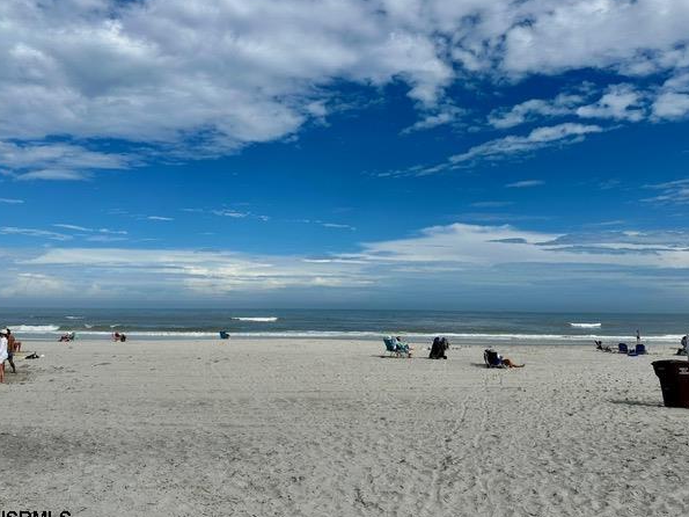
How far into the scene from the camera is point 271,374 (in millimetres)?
16758

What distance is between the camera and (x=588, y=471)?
24.0 feet

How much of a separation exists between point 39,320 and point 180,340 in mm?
45524

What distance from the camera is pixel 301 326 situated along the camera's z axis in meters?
61.0

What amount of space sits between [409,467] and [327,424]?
2808 mm

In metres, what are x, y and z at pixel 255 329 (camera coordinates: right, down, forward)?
(-8.28, 6.63, 52.18)

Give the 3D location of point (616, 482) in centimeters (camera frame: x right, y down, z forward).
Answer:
(330, 272, 687)

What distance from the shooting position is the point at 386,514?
5.92 m

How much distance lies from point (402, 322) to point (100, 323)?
118 ft

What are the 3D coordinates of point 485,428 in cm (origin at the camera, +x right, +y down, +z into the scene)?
(245, 295, 979)

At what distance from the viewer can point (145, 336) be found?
41920 millimetres

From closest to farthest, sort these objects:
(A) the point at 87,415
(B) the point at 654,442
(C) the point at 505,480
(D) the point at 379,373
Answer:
(C) the point at 505,480, (B) the point at 654,442, (A) the point at 87,415, (D) the point at 379,373

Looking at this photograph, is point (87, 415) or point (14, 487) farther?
point (87, 415)

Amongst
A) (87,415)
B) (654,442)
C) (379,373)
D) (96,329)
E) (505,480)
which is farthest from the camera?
(96,329)

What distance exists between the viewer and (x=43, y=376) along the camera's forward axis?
1594 cm

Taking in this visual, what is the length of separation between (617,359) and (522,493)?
1904 centimetres

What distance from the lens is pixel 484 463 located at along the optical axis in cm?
771

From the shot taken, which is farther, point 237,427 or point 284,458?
point 237,427

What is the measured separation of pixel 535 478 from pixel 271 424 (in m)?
4.75

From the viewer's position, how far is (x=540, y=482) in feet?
22.5

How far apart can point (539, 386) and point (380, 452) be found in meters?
7.94

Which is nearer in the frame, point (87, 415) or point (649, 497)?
point (649, 497)

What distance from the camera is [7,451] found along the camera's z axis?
8049 millimetres
